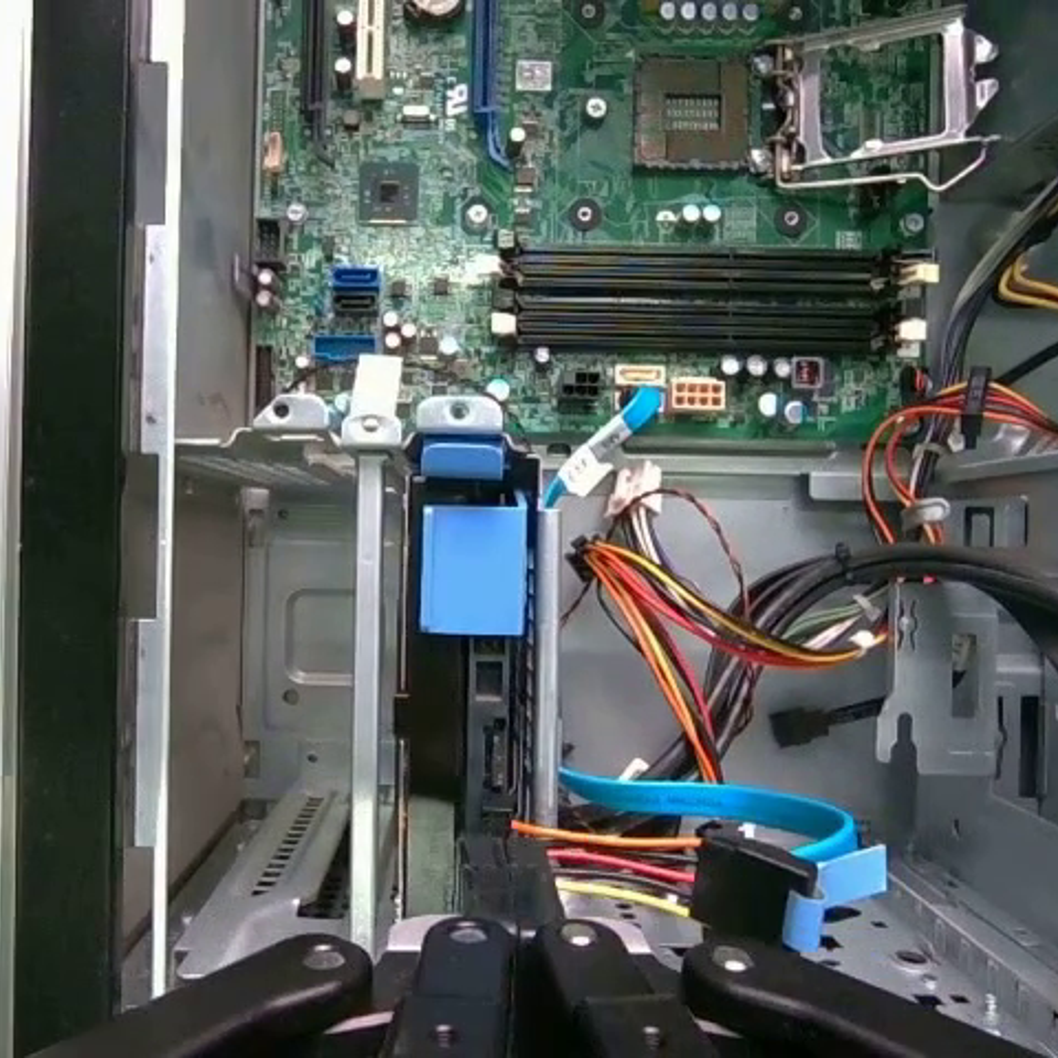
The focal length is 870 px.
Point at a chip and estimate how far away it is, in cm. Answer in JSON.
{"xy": [691, 100], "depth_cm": 31.6}
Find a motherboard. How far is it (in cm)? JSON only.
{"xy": [519, 197], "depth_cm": 31.7}
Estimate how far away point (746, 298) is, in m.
0.312
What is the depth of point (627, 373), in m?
0.310
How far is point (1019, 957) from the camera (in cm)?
23.7
